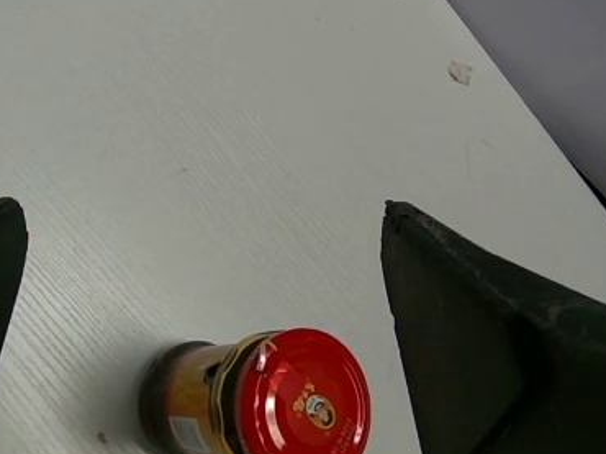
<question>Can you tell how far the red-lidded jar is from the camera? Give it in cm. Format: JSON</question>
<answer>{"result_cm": 26.2}</answer>
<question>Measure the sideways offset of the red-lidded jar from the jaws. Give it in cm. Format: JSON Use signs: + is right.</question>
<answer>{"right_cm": 2.6}</answer>
